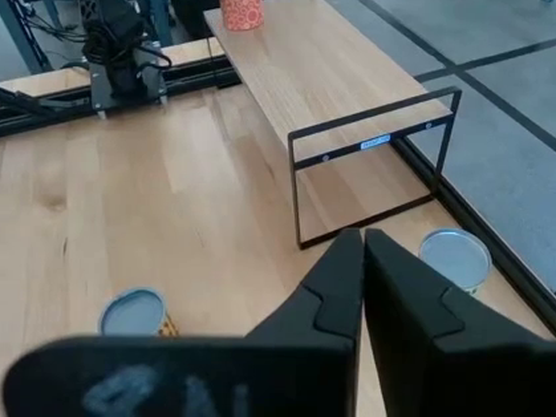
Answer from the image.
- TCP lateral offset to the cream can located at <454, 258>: right: 5in
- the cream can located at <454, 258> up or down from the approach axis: down
